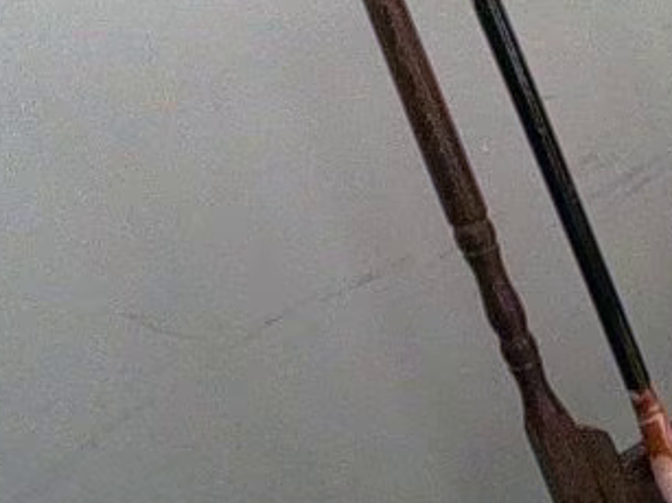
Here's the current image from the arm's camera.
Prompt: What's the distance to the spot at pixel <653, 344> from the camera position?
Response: About 45 centimeters

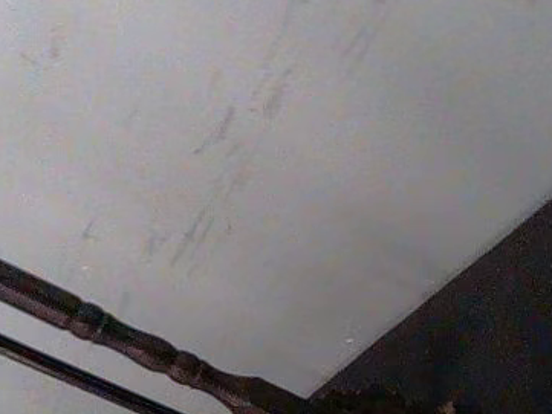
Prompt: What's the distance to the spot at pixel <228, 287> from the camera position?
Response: About 44 centimeters

